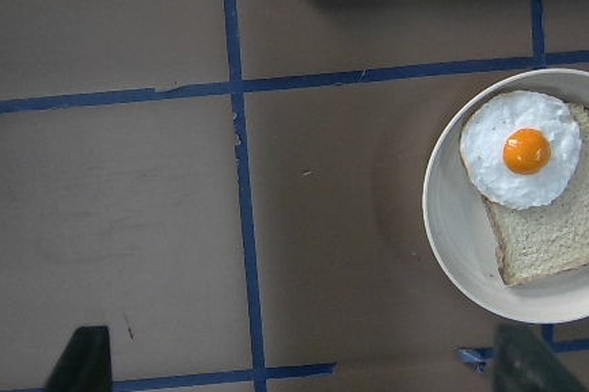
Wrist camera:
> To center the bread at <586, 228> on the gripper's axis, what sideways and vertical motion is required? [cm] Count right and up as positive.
24.9, -6.7
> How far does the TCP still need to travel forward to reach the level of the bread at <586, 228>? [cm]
32.6
